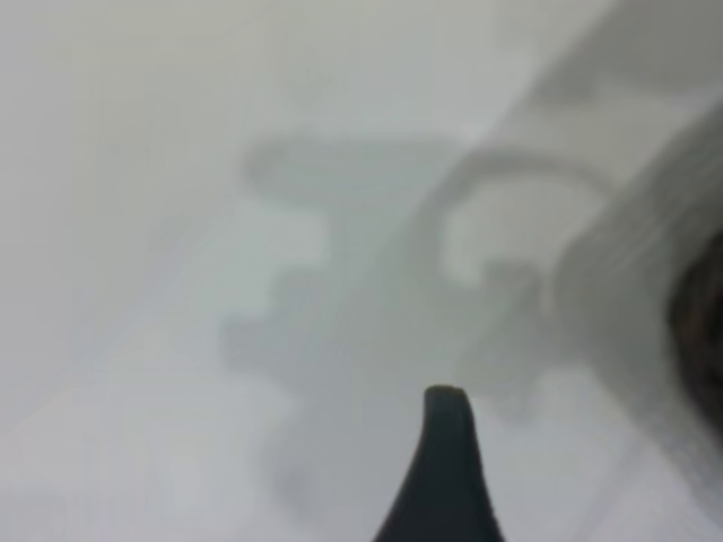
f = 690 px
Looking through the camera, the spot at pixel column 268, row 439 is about 13 inches away.
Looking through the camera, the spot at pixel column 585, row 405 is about 13 inches away.
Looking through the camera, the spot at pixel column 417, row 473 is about 4 inches away.
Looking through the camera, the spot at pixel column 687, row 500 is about 13 inches away.
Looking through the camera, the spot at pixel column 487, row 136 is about 12 inches away.
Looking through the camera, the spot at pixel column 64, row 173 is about 12 inches away.
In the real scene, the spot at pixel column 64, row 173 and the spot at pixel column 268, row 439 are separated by 6 inches, point to point.
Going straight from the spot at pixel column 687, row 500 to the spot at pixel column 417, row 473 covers 11 inches.
